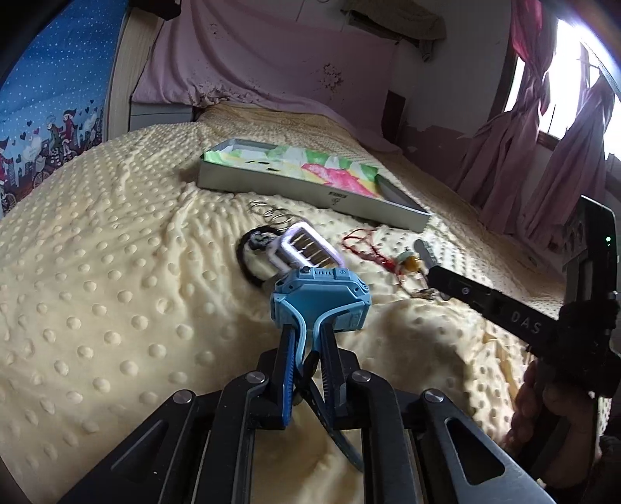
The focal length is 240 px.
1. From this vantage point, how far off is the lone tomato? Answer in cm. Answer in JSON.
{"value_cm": null}
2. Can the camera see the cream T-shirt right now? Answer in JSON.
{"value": false}
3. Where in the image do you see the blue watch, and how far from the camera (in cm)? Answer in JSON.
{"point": [320, 301], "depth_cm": 12.3}
